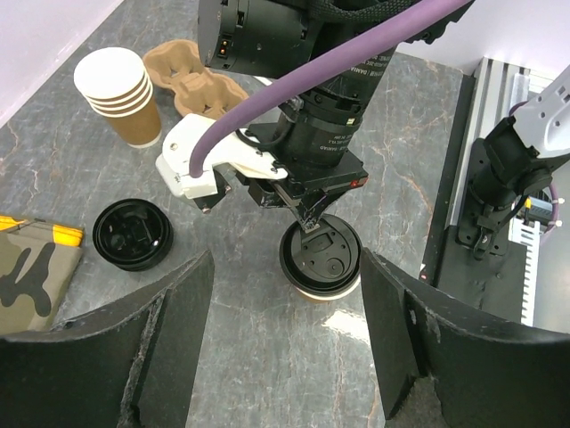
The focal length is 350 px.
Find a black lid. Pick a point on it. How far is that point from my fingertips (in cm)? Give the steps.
Where the fingertips would meet: pixel (286, 259), depth ≈ 14.9 cm
Black lid: pixel (134, 234), depth ≈ 45.4 cm
Forward = object depth - fingertip depth = 45.4 - 14.9 = 30.5 cm
Right of the fingertips ≈ -20.2 cm
Down from the fingertips ≈ 0.6 cm
Distance = √(forward² + right² + down²) = √(30.5² + (-20.2)² + 0.6²) = 36.6 cm
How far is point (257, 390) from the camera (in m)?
0.415
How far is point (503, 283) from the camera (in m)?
0.475
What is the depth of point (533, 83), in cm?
64.5
